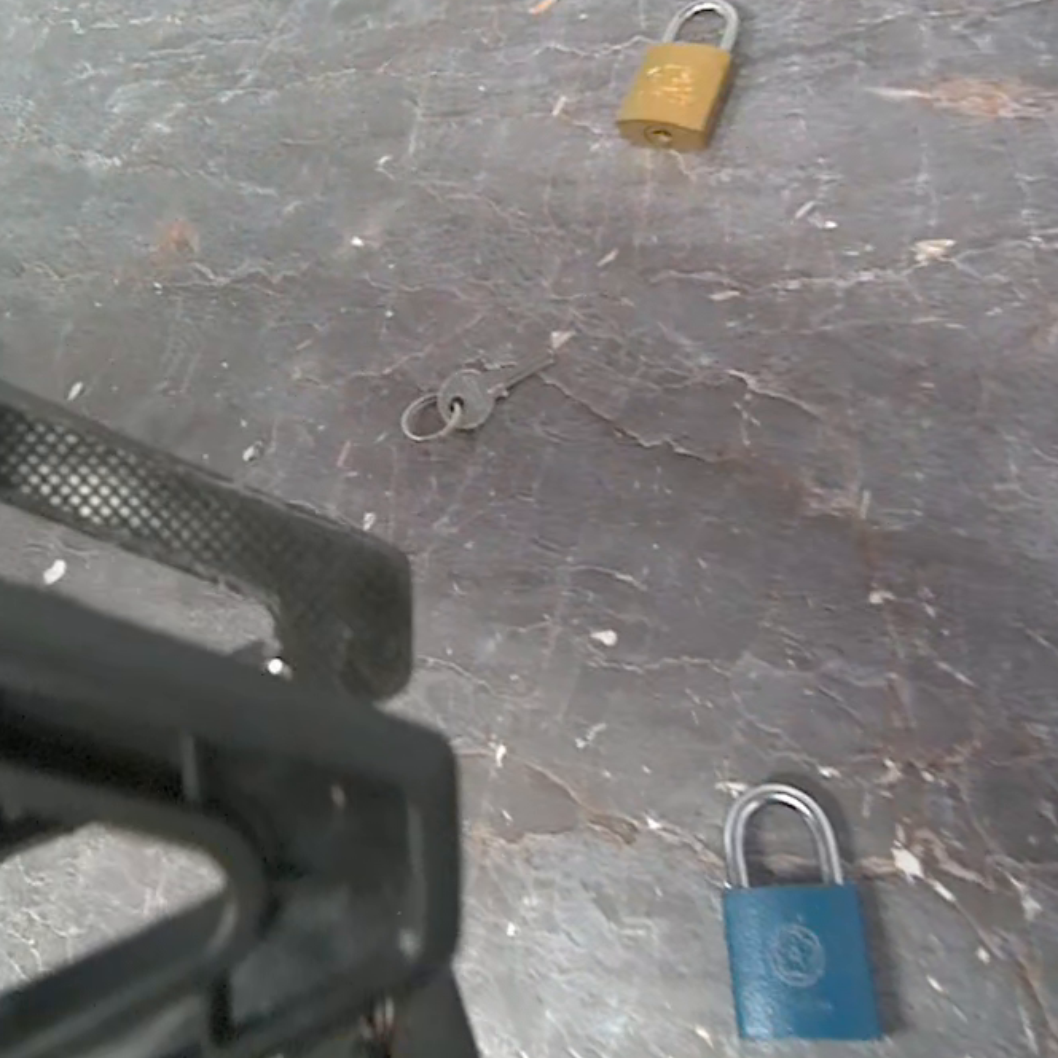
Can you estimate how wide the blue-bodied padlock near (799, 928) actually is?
2.4 cm.

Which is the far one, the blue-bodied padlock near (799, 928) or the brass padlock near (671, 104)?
The brass padlock.

